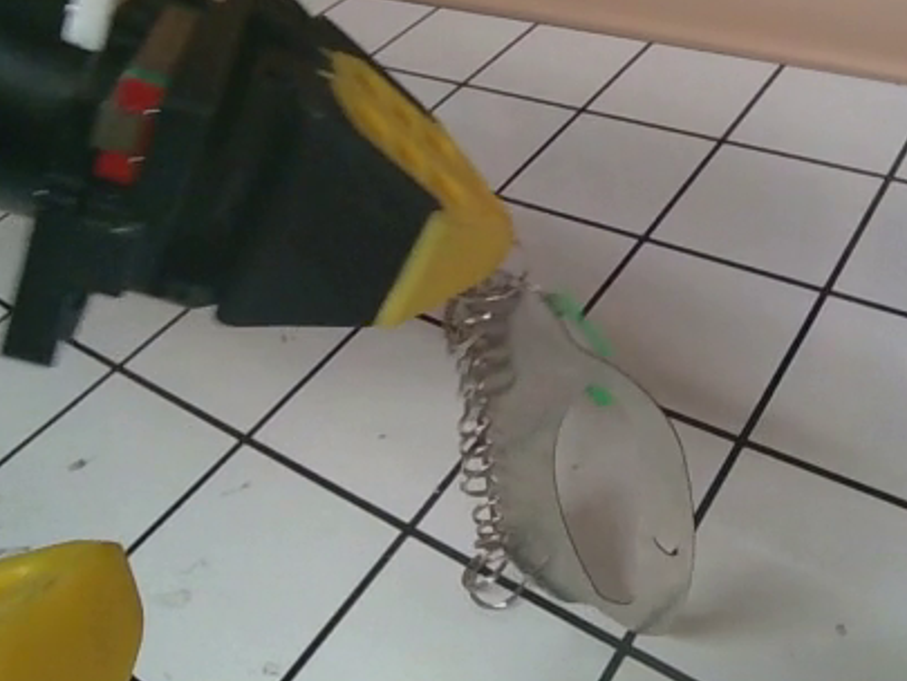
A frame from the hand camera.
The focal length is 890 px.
Gripper needs to go left or right to reach the green keys near (594, 395)?
A: right
B: left
A
What distance along the pointing axis separates the jaws from the green keys near (594, 395)?
A: 0.07 m
B: 0.13 m
B
